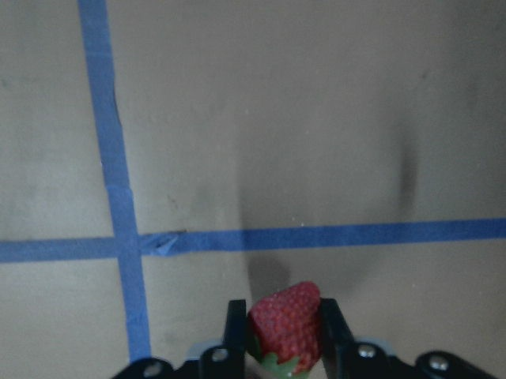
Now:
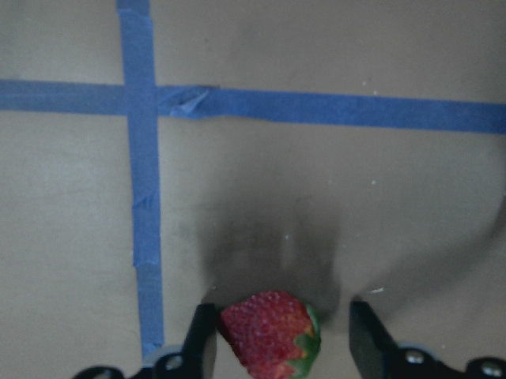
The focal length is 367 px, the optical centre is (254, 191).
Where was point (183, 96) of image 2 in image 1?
[160, 241]
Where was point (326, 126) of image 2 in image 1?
[269, 251]
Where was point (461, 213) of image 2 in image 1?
[384, 302]
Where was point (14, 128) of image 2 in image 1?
[30, 274]
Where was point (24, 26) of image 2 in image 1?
[36, 203]
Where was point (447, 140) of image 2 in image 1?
[363, 252]
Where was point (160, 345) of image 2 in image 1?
out of view
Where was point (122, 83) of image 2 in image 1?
[112, 235]
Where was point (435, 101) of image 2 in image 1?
[348, 226]
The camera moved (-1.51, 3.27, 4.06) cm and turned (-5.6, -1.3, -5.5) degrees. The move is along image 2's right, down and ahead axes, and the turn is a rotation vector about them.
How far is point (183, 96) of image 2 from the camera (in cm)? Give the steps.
In image 1: (160, 241)
Lens distortion: small
Corrected for the turn = (160, 241) rotated by (5.6, 1.3, 5.5) degrees = (167, 196)
Parallax in y = 196 - 96 = 100 px
Pixels from centre = 196 - 191 = 5 px
Depth = (focal length * move down - pixels from centre * move ahead) / parallax = (367 * 3.27 - 5 * 4.06) / 100 = (1200.09 - 20.3) / 100 = 1179.79 / 100 = 11.8 cm
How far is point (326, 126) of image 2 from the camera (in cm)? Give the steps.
In image 1: (269, 251)
Lens distortion: small
Corrected for the turn = (269, 251) rotated by (5.6, 1.3, 5.5) degrees = (273, 216)
Parallax in y = 216 - 126 = 90 px
Pixels from centre = 216 - 191 = 25 px
Depth = (focal length * move down - pixels from centre * move ahead) / parallax = (367 * 3.27 - 25 * 4.06) / 90 = (1200.09 - 101.5) / 90 = 1098.59 / 90 = 12.2 cm
